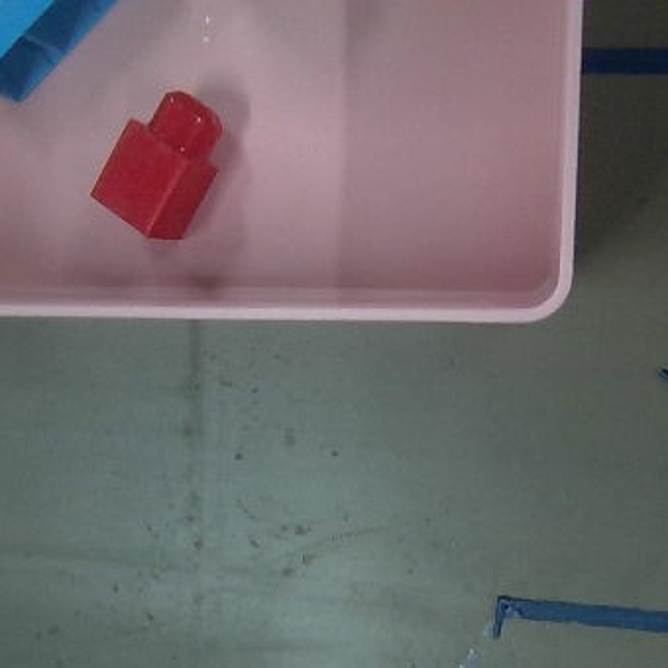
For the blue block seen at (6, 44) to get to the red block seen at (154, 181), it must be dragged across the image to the right.
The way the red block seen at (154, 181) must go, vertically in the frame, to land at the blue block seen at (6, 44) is up.
